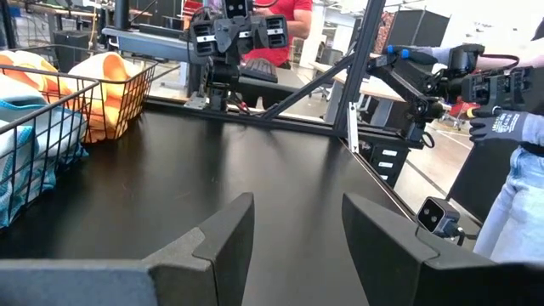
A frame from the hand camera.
Between the spot at pixel (164, 190) and the spot at pixel (70, 238), the object deeper in the scene is the spot at pixel (164, 190).
Of the spot at pixel (287, 178) and the spot at pixel (369, 252), the camera is farther from the spot at pixel (287, 178).
The estimated depth of the spot at pixel (252, 73) from the camera is 43 inches.
The distance separating the spot at pixel (164, 190) and the spot at pixel (51, 141) is roughly 6 inches.
Out of the spot at pixel (178, 22) and the spot at pixel (51, 141), closest to the camera is the spot at pixel (51, 141).
Straight-line distance, the spot at pixel (70, 238) to the spot at pixel (252, 73): 36 inches.
